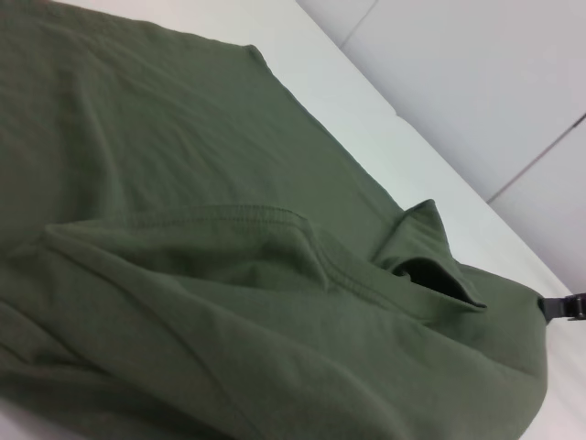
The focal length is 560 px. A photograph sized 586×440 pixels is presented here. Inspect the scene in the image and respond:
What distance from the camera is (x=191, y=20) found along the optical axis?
0.619 meters

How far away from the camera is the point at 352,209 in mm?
527

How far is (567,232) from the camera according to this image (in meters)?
0.858

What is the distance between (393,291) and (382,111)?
0.508 meters

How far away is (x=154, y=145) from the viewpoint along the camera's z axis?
15.69 inches

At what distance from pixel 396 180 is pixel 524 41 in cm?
37.7

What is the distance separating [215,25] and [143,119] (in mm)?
291

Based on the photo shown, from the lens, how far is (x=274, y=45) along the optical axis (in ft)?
2.480

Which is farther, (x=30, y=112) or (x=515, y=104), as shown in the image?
(x=515, y=104)

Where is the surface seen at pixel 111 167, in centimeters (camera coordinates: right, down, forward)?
(-10.9, -3.5, 34.7)

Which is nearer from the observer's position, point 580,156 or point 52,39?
point 52,39

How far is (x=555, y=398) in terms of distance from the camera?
0.545 metres

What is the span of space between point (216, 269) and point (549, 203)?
2.285 feet

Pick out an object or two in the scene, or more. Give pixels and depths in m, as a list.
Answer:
- light grey floor [476, 82]: 0.912 m

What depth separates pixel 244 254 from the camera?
13.86 inches

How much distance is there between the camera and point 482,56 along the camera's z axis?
0.903 m

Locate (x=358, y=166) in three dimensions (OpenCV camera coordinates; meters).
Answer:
(0.078, -0.063, 0.610)

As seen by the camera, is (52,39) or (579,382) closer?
(52,39)
